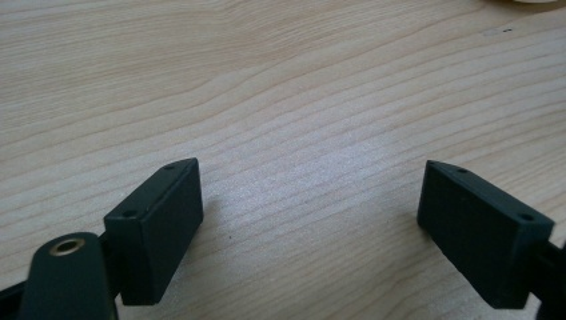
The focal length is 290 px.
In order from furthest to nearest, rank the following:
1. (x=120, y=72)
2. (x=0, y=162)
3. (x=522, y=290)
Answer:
1. (x=120, y=72)
2. (x=0, y=162)
3. (x=522, y=290)

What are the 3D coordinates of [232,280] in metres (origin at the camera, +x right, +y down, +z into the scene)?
(-0.017, 0.041, 0.099)

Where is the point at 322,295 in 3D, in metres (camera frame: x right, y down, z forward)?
(0.013, 0.046, 0.097)

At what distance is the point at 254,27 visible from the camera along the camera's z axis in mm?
155

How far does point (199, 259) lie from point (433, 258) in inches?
3.27

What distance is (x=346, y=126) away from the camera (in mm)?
127

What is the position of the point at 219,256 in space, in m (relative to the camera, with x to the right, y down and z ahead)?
(-0.023, 0.034, 0.103)

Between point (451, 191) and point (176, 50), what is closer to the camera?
point (451, 191)

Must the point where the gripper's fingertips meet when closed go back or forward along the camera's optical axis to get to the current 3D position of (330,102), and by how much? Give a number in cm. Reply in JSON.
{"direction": "forward", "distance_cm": 1.9}

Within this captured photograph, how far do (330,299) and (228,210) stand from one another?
0.157 feet

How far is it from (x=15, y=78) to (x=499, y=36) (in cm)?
24.5

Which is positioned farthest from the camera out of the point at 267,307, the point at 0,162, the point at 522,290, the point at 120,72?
the point at 120,72

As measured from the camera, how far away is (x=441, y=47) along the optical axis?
0.489ft

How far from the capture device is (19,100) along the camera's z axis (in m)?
0.132

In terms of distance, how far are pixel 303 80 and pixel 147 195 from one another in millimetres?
94

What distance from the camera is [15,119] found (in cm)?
12.7

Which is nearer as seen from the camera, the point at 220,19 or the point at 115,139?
the point at 115,139

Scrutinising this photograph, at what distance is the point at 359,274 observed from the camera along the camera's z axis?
0.329ft

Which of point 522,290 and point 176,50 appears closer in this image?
point 522,290

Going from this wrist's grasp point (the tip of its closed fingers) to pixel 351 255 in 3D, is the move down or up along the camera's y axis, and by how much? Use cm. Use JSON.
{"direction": "down", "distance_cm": 2.7}

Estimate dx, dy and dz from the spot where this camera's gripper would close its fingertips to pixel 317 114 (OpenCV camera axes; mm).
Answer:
(6, -28, 16)

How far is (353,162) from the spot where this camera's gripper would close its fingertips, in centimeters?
2.1

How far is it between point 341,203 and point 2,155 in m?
0.140

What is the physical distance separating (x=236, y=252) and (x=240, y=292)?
1.3 cm

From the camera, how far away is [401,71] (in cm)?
14.1

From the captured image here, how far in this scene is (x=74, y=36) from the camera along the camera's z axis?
0.151 metres

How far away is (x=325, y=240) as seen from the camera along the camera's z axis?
0.346 feet
